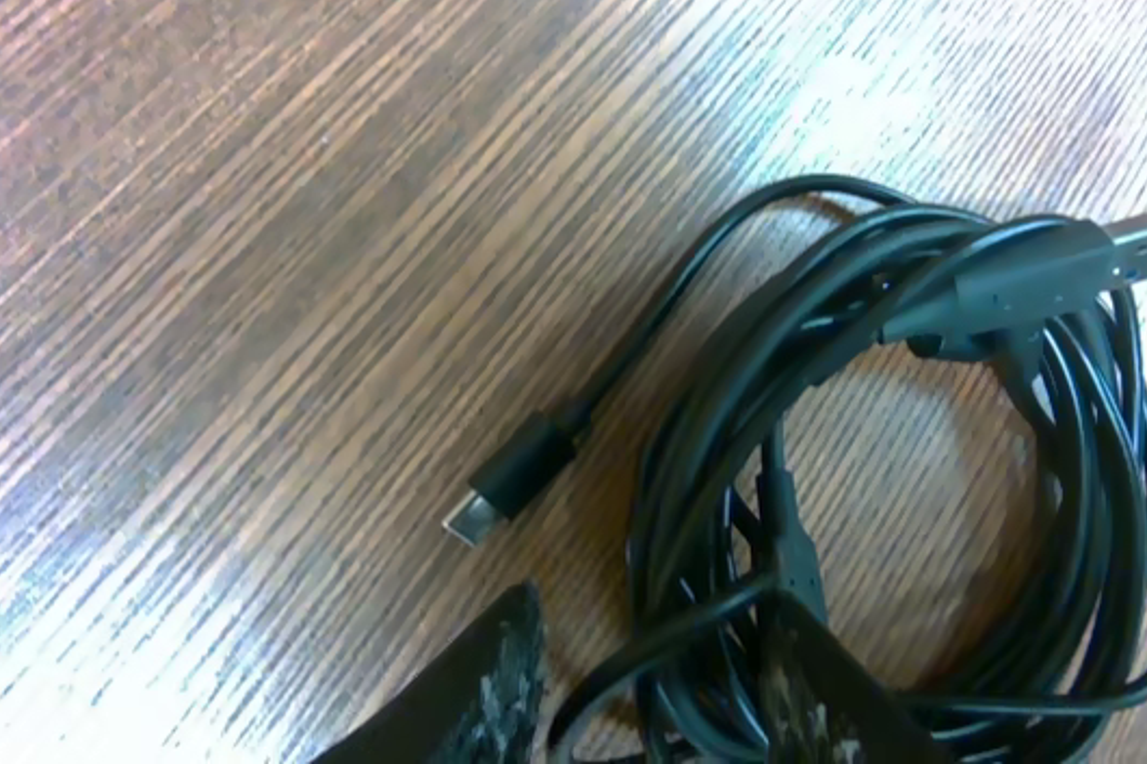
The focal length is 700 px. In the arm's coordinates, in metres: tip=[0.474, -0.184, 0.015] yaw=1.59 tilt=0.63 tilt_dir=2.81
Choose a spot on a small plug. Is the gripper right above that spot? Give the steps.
Small plug: at (492, 505)
Spot straight below the gripper: (635, 608)
Error right in the image ~ -0.022 m
Error up in the image ~ 0.015 m
Image right, in the arm's axes = (cos(yaw), sin(yaw)) = (cos(1.59), sin(1.59)) = (-0.019, 1.000)
Image up, in the arm's axes = (-sin(yaw), cos(yaw)) = (-1.000, -0.019)
Move = error right * image right + error up * image up = -0.022 * (-0.019, 1.000) + 0.015 * (-1.000, -0.019) = (-0.015, -0.022) m
New position = tip + move = (0.474, -0.184) + (-0.015, -0.022) = (0.459, -0.206) m
Length of the move = sqrt((-0.015)**2 + (-0.022)**2) = 0.027 m
Lined up (within 0.02 m)? 0.027 >= 0.02, so no
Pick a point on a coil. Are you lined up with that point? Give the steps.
Coil: at (918, 462)
Spot straight below the gripper: (635, 608)
Error right in the image ~ 0.060 m
Error up in the image ~ 0.023 m
Image right, in the arm's axes = (cos(yaw), sin(yaw)) = (cos(1.59), sin(1.59)) = (-0.019, 1.000)
Image up, in the arm's axes = (-sin(yaw), cos(yaw)) = (-1.000, -0.019)
Move = error right * image right + error up * image up = 0.060 * (-0.019, 1.000) + 0.023 * (-1.000, -0.019) = (-0.024, 0.060) m
New position = tip + move = (0.474, -0.184) + (-0.024, 0.060) = (0.450, -0.124) m
Length of the move = sqrt((-0.024)**2 + 0.060**2) = 0.065 m
Lined up (within 0.02 m)? 0.065 >= 0.02, so no
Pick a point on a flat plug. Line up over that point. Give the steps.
Flat plug: at (1122, 243)
Spot straight below the gripper: (635, 608)
Error right in the image ~ 0.077 m
Error up in the image ~ 0.059 m
Image right, in the arm's axes = (cos(yaw), sin(yaw)) = (cos(1.59), sin(1.59)) = (-0.019, 1.000)
Image up, in the arm's axes = (-sin(yaw), cos(yaw)) = (-1.000, -0.019)
Move = error right * image right + error up * image up = 0.077 * (-0.019, 1.000) + 0.059 * (-1.000, -0.019) = (-0.060, 0.076) m
New position = tip + move = (0.474, -0.184) + (-0.060, 0.076) = (0.414, -0.108) m
Length of the move = sqrt((-0.060)**2 + 0.076**2) = 0.097 m
Lined up before the move (within 0.02 m)? 0.097 >= 0.02, so no
